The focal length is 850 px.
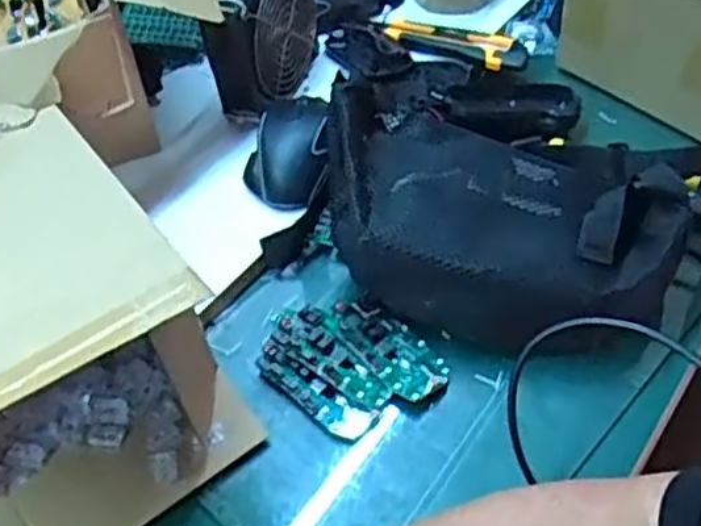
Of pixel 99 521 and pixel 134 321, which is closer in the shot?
pixel 134 321

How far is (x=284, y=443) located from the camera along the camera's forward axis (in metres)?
0.543

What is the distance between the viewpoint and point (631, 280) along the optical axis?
53.3 centimetres

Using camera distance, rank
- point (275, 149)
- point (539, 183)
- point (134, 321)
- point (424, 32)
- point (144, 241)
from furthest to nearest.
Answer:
point (424, 32), point (275, 149), point (539, 183), point (144, 241), point (134, 321)

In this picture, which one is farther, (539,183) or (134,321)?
(539,183)

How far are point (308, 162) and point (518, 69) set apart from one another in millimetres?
212

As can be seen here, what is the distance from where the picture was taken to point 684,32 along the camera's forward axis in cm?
63.9

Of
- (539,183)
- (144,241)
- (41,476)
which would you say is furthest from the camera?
(539,183)

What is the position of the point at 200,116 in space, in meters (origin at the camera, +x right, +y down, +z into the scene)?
(-0.131, -0.128, 0.745)

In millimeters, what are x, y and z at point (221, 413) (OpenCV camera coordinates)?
(-80, 94, 543)

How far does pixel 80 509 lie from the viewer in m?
0.518

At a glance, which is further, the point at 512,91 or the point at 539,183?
the point at 512,91

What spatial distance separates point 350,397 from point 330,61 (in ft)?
1.157

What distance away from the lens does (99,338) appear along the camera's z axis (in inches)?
16.60

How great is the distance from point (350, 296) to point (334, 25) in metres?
0.316

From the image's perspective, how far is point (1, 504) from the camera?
0.521 metres

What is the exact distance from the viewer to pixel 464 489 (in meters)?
0.520

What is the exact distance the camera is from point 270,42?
0.696 meters

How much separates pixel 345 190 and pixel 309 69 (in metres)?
0.259

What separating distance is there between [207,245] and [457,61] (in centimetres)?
28.0

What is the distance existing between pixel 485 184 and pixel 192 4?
25.4cm

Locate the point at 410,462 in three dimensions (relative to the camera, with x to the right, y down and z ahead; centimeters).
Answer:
(3.7, 12.2, 52.7)

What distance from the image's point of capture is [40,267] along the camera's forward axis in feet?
1.635
